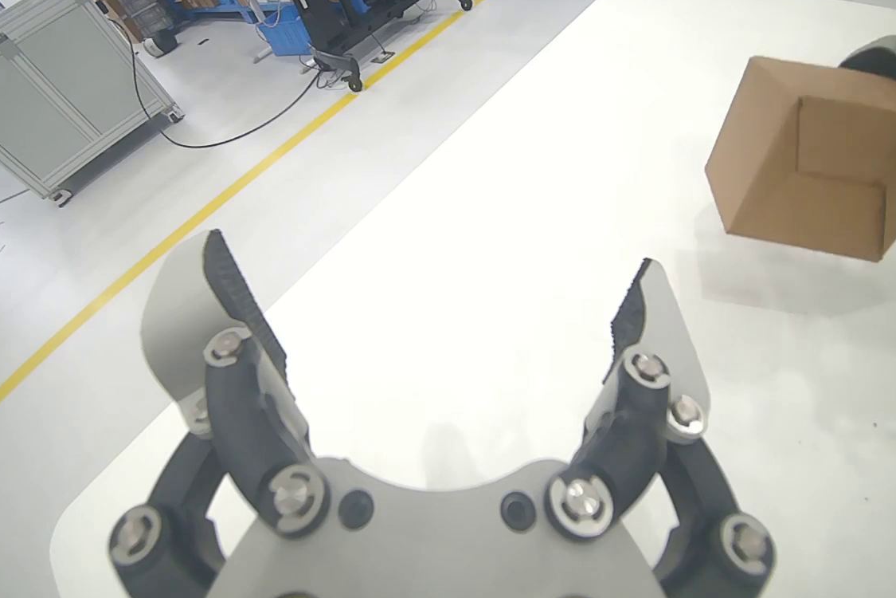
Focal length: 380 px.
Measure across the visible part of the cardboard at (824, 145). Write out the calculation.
Physical size ≈ 9.8 cm
Opposite edges: (805, 247), (840, 68)
Apparent size = sqrt((840 - 805)^2 + (247 - 68)^2) = 182 px
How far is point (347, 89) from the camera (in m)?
2.079
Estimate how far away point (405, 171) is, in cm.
145.6
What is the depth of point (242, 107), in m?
2.355
